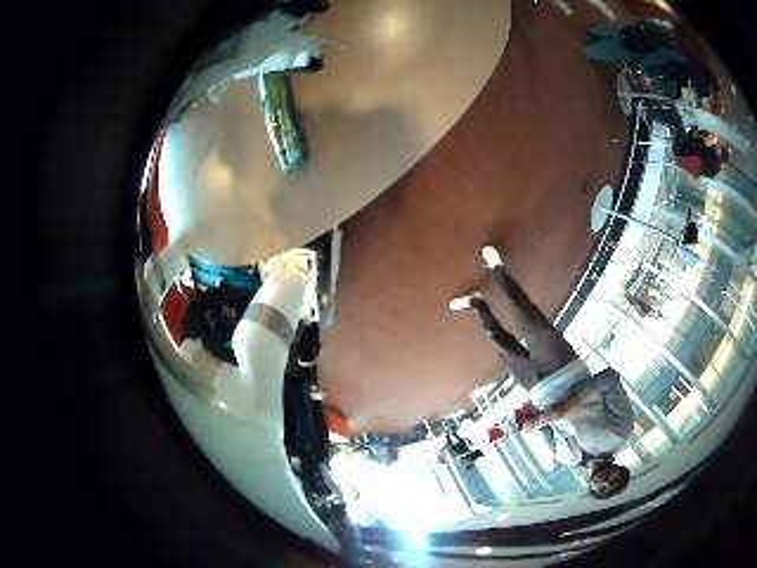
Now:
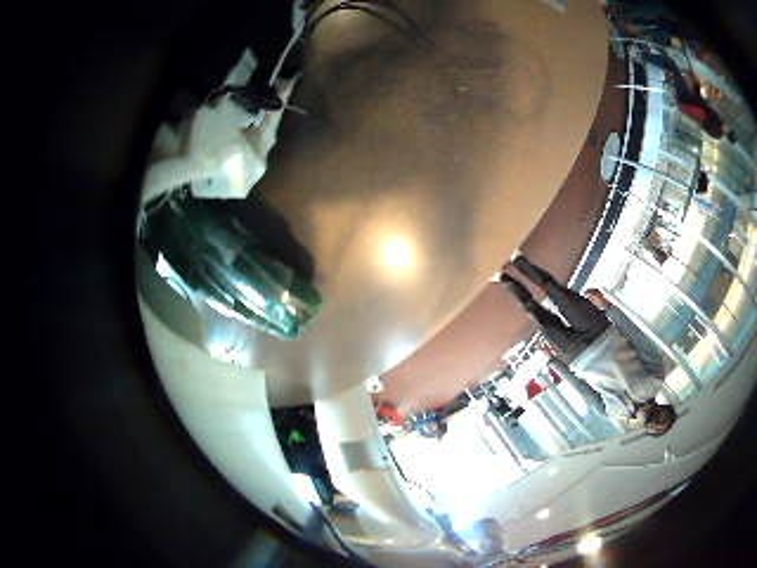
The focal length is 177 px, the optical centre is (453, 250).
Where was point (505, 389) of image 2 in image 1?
[467, 430]
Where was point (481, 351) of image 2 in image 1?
[446, 382]
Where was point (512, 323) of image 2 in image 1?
[482, 360]
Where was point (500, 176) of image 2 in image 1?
[390, 134]
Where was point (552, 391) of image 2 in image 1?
[516, 440]
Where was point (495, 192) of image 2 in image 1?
[388, 140]
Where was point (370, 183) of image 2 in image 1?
[345, 127]
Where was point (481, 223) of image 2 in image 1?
[380, 152]
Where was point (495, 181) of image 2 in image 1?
[388, 136]
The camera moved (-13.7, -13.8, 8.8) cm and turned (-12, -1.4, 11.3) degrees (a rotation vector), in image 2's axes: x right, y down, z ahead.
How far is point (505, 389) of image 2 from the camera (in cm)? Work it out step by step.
In image 1: (467, 430)
Lens distortion: too large to triangulate
Estimated depth ≈ 341.2 cm
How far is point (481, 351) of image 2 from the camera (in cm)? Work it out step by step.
In image 1: (446, 382)
Lens distortion: too large to triangulate
Estimated depth ≈ 222.5 cm
